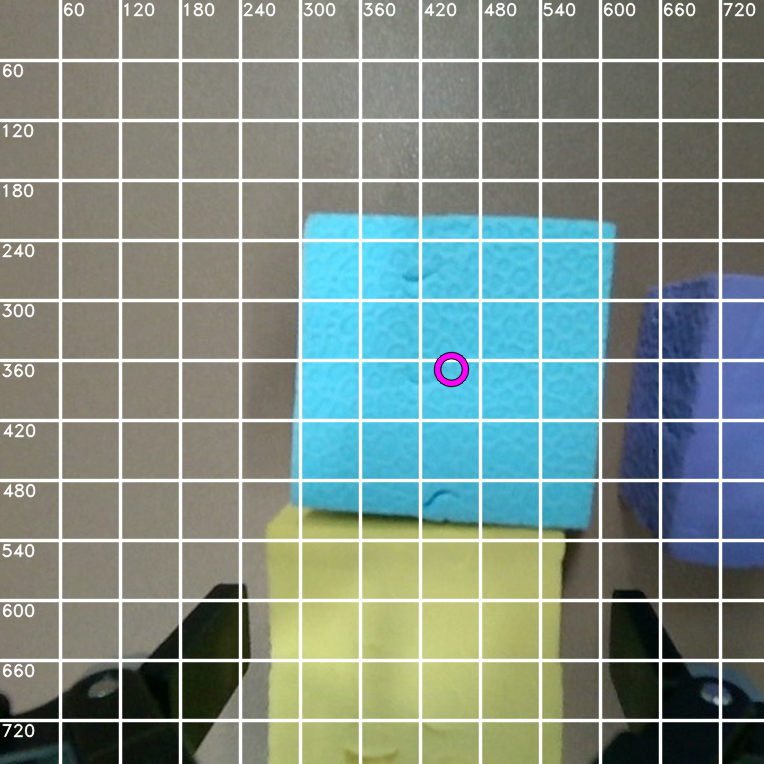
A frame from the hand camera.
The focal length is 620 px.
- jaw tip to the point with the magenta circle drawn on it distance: 8.0 cm.
